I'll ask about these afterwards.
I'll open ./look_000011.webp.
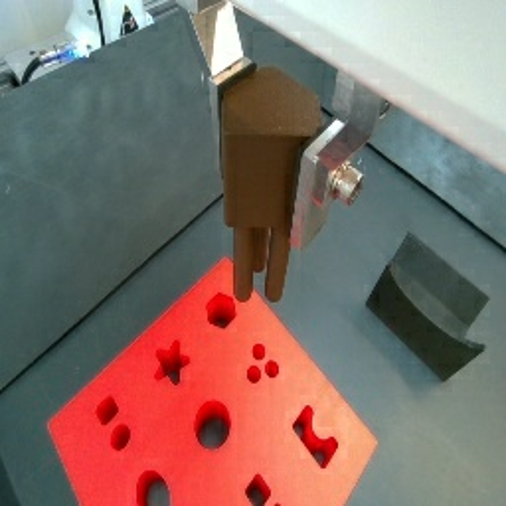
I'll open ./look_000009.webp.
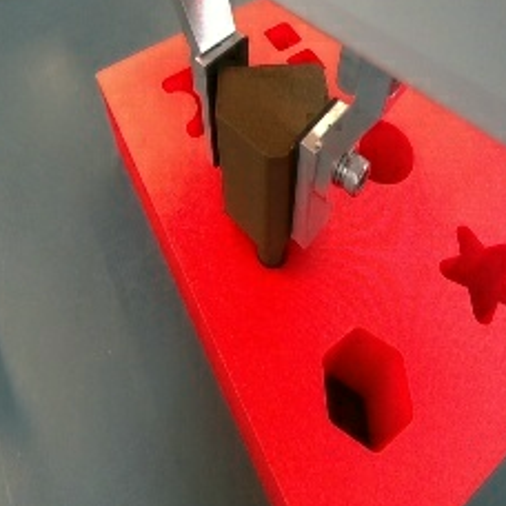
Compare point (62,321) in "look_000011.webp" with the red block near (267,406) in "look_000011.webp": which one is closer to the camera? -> red block near (267,406) in "look_000011.webp"
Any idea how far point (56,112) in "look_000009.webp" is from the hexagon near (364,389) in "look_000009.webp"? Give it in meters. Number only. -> 0.258
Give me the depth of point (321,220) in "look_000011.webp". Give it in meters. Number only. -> 0.138
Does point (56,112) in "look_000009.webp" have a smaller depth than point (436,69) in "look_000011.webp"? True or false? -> false
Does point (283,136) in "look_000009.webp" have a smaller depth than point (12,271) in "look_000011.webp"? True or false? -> true
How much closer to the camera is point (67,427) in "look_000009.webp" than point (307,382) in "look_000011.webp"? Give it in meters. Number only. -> 0.158
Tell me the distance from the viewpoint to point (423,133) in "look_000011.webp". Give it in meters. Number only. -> 0.514
